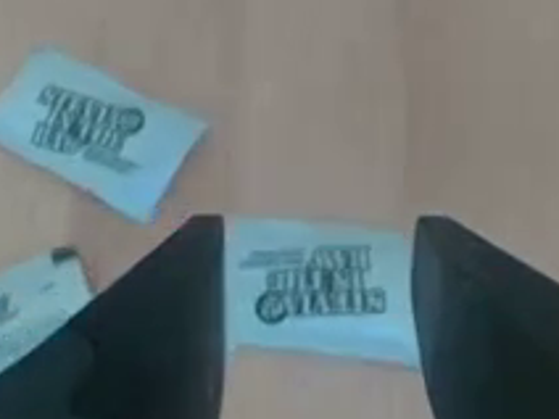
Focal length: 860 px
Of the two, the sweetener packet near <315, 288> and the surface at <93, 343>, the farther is the sweetener packet near <315, 288>.
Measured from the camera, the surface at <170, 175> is 24.6 centimetres away.
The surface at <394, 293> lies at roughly 23.0 centimetres from the camera.
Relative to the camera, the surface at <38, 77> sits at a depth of 25.8 centimetres.
